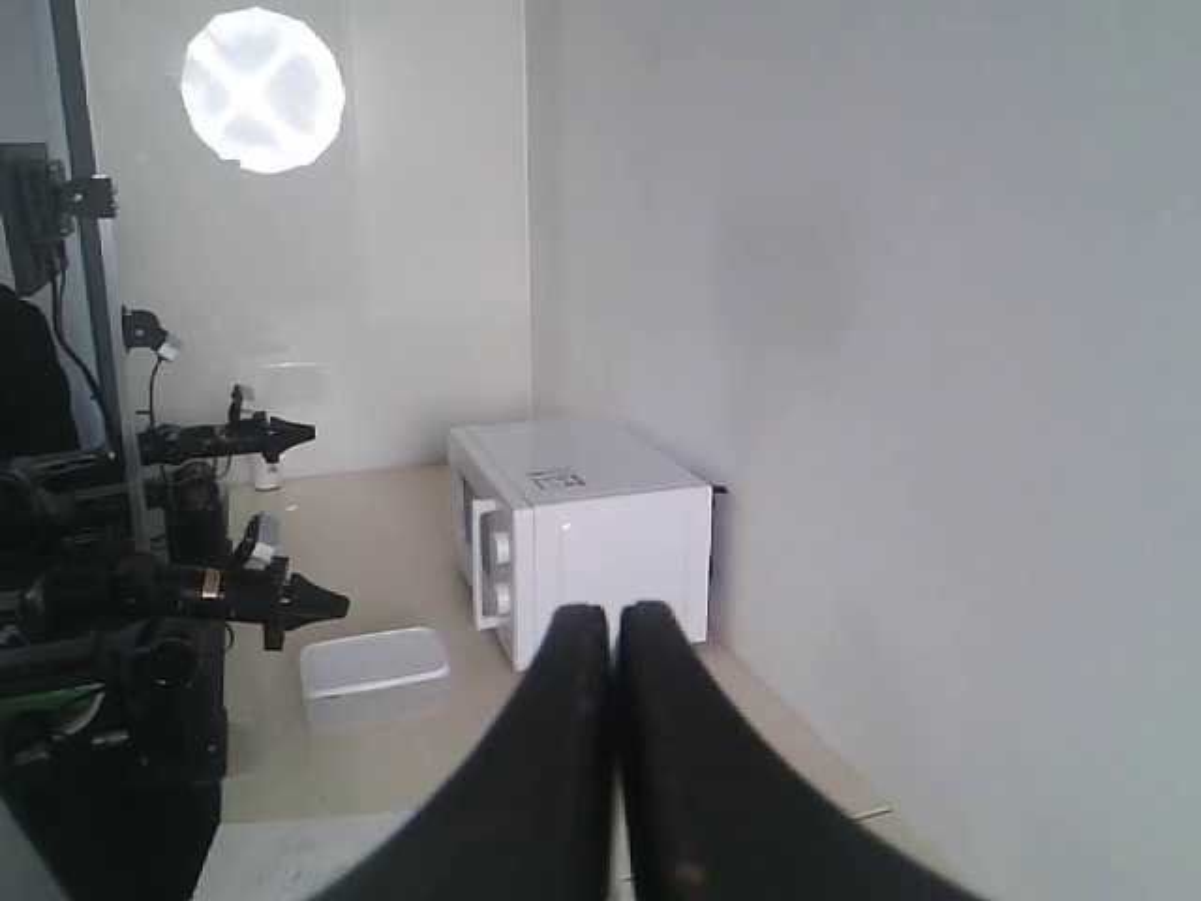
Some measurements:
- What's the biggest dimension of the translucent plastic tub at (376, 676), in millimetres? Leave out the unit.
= 178
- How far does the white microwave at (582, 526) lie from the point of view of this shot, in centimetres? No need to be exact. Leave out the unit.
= 124
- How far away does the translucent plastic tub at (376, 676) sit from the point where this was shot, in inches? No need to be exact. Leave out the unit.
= 46
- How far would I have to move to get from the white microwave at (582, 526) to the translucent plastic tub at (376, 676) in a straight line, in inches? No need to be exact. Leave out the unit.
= 13
